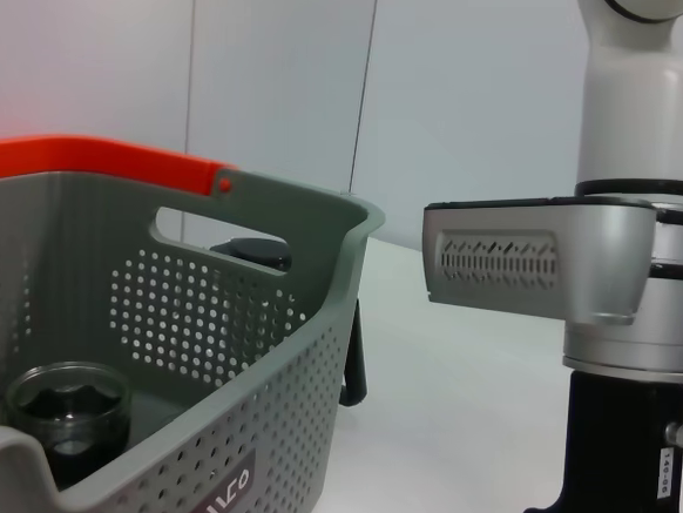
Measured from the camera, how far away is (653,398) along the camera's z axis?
0.300 m

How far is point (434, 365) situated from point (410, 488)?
0.184 metres

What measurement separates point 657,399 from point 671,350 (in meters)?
0.021

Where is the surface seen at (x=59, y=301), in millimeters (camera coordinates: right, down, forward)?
(-202, 32, 512)

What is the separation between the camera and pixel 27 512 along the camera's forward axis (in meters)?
0.194

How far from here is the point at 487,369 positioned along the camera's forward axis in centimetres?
66.1

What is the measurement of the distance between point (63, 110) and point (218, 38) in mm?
189

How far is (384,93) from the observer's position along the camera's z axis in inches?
37.65

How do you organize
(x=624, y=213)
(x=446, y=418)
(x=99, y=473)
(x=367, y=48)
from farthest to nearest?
(x=367, y=48) > (x=446, y=418) > (x=624, y=213) > (x=99, y=473)

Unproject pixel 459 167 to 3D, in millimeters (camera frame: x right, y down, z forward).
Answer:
(154, -117, 935)

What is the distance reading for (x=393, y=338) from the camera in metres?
0.694

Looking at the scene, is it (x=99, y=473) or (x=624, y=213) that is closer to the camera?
(x=99, y=473)

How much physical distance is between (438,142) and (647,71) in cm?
62.7

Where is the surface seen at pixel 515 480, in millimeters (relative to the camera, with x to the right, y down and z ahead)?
(123, 158, 509)

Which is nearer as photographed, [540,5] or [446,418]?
[446,418]

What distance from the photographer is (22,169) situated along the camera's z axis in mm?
468

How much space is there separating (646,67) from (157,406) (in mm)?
388

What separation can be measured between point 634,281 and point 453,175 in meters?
0.680

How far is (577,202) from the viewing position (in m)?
0.275

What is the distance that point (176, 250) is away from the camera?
1.633ft

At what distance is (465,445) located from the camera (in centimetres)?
54.0

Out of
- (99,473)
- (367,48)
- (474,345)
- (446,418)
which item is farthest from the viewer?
(367,48)

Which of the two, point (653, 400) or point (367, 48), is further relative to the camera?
point (367, 48)
